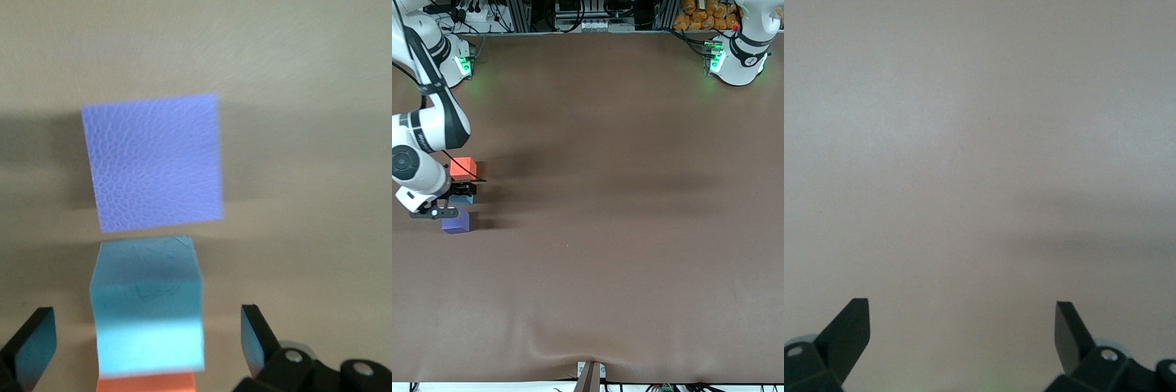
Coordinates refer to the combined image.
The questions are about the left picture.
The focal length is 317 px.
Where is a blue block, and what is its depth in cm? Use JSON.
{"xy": [148, 311], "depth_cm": 15.3}
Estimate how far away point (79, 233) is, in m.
0.215
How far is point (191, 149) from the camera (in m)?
0.139
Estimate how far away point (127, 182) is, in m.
0.141
